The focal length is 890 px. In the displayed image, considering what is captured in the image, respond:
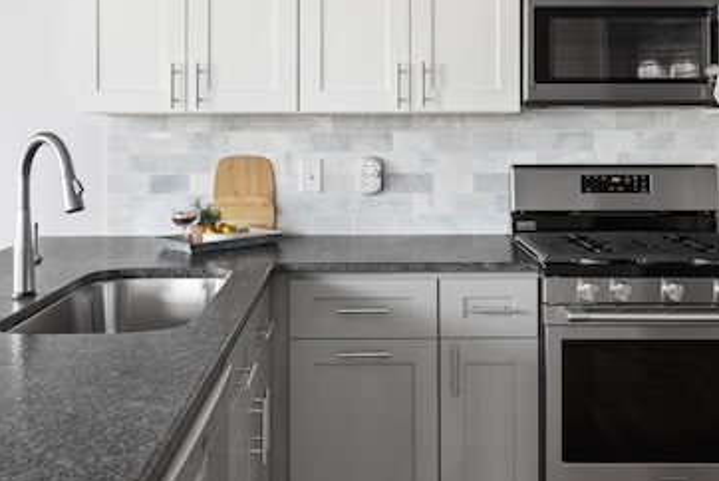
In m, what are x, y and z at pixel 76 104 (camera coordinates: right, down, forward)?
(-0.95, -0.46, 3.08)

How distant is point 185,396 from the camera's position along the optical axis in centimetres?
134

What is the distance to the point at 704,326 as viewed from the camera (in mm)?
2533

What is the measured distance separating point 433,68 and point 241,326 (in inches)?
55.8

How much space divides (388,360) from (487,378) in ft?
1.01

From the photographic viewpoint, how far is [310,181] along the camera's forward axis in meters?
3.34

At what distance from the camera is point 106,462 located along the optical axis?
43.0 inches

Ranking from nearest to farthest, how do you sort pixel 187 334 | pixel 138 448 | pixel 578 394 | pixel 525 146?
pixel 138 448 → pixel 187 334 → pixel 578 394 → pixel 525 146

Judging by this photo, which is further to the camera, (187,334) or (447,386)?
(447,386)

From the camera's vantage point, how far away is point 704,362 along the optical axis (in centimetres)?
255

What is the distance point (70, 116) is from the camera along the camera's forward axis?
11.4 feet

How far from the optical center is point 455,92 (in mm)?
2981

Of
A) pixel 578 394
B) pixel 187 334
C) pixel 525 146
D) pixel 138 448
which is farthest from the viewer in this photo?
pixel 525 146

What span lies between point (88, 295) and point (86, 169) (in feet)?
3.42

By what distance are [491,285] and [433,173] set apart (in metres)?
0.74

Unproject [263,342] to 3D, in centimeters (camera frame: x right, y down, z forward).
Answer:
(-25, 27, 243)

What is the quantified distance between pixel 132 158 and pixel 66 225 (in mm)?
376

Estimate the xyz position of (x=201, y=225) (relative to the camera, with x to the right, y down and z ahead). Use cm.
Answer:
(-53, -5, 307)

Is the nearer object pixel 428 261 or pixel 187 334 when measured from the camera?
pixel 187 334

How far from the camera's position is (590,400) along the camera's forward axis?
260 centimetres

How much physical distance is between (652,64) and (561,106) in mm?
335

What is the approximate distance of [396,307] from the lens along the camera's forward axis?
272 cm

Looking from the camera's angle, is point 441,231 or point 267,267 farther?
point 441,231
